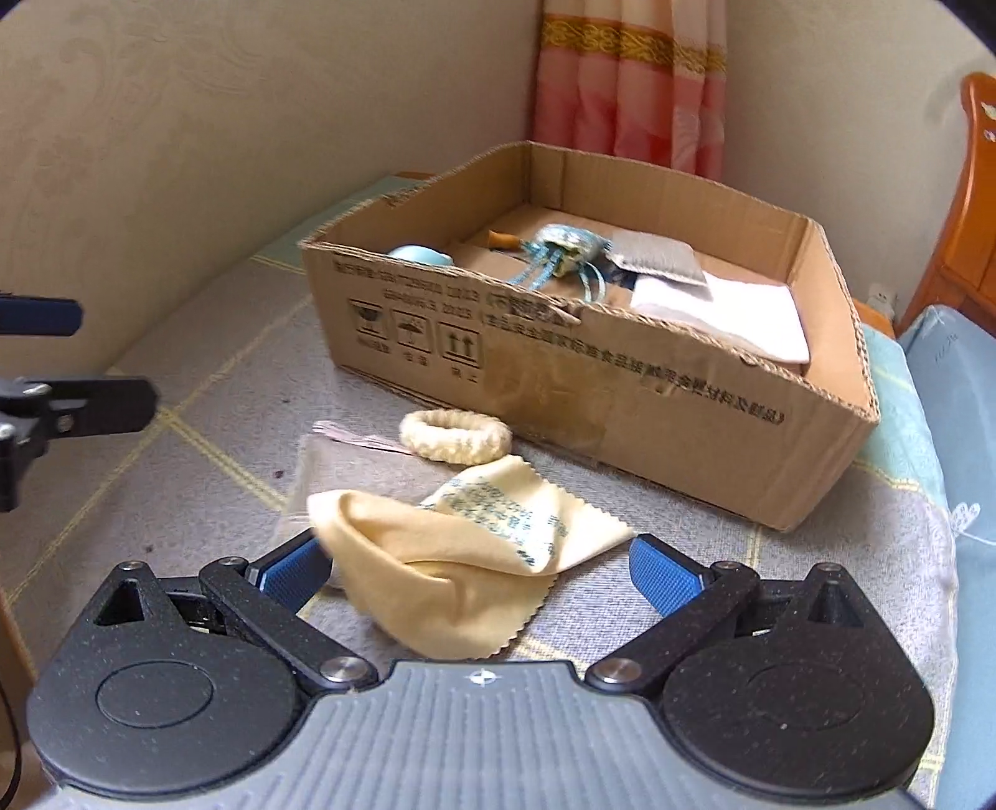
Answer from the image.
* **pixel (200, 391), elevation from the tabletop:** 0.0 cm
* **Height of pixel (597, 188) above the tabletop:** 4.0 cm
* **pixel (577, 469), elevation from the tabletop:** 0.0 cm
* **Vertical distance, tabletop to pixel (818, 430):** 6.7 cm
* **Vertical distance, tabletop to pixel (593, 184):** 4.2 cm
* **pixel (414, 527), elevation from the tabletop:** 3.9 cm
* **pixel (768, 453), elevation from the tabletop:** 4.8 cm
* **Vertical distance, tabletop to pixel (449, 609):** 2.0 cm
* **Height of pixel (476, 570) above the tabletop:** 2.1 cm
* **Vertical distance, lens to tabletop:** 16.6 cm
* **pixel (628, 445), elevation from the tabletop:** 2.3 cm
